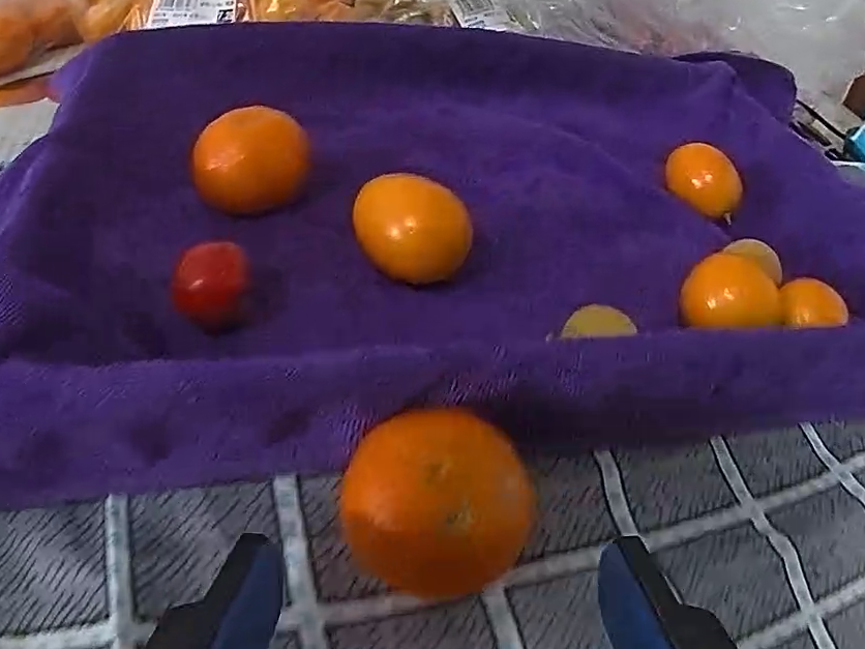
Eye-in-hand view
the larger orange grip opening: 0.040 meters
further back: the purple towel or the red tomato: the red tomato
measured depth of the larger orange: 0.122 meters
